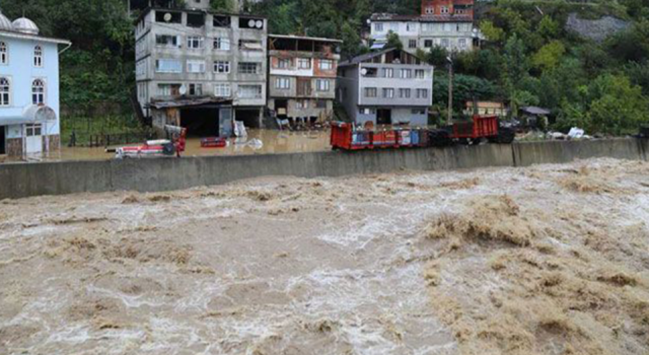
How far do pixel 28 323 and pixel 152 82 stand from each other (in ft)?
111

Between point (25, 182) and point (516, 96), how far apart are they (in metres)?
45.7

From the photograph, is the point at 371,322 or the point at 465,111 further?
the point at 465,111

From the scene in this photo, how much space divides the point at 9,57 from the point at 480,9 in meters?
59.5

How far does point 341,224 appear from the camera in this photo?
22234 millimetres

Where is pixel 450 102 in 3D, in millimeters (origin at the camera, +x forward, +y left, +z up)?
(47906, -10290, 6108)

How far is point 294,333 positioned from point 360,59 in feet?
144

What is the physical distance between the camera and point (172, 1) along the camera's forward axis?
186ft

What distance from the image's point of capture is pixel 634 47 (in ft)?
219

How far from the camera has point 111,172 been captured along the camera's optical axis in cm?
2708

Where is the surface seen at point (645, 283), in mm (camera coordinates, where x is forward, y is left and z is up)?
(16562, -9069, -2999)

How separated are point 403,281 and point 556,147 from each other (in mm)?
26701

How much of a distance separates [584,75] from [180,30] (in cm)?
4347

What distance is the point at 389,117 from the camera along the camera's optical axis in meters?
56.9

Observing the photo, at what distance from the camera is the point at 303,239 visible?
2027 centimetres

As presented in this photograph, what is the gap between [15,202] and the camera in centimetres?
2455

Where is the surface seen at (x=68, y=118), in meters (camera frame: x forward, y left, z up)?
(43.50, 19.01, 4.34)

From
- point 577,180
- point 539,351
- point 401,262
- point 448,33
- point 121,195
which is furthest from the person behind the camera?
point 448,33

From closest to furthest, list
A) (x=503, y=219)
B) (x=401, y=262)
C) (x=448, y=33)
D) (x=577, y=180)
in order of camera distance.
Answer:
(x=401, y=262) → (x=503, y=219) → (x=577, y=180) → (x=448, y=33)

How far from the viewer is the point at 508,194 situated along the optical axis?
2852 cm

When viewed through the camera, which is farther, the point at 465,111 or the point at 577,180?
the point at 465,111

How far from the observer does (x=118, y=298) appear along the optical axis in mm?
14828
